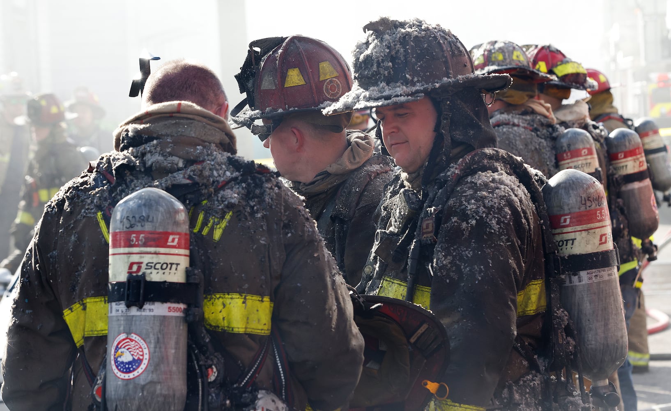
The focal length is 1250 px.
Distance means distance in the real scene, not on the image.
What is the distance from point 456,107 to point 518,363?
49.6 inches

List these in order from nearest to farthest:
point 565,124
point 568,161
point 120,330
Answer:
1. point 120,330
2. point 568,161
3. point 565,124

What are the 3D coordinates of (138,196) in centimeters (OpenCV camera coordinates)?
(-56, -2, 355)

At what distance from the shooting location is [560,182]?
519cm

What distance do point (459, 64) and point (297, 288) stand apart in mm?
1925

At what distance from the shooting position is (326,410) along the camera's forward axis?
4535 millimetres

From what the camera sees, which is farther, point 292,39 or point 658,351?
point 658,351

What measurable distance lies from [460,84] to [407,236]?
28.3 inches

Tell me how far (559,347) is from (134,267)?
2.22 meters

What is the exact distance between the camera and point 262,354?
162 inches

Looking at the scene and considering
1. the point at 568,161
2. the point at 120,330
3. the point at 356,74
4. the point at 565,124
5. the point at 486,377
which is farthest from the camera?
the point at 565,124

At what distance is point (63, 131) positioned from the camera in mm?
20047

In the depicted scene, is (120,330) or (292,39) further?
(292,39)

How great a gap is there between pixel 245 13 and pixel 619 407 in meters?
22.3

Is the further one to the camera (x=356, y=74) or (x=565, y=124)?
(x=565, y=124)

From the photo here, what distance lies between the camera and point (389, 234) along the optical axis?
5836 mm

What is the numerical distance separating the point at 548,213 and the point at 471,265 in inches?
24.5

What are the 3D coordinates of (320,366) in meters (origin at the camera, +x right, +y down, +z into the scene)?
(-0.05, 0.56, 4.33)

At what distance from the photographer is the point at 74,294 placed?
412cm

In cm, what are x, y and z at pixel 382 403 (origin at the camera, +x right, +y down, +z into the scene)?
(19, 80, 509)

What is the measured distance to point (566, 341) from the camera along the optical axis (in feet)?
16.9

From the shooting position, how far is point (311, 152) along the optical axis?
7.11 metres

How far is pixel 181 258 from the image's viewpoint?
3.66 meters
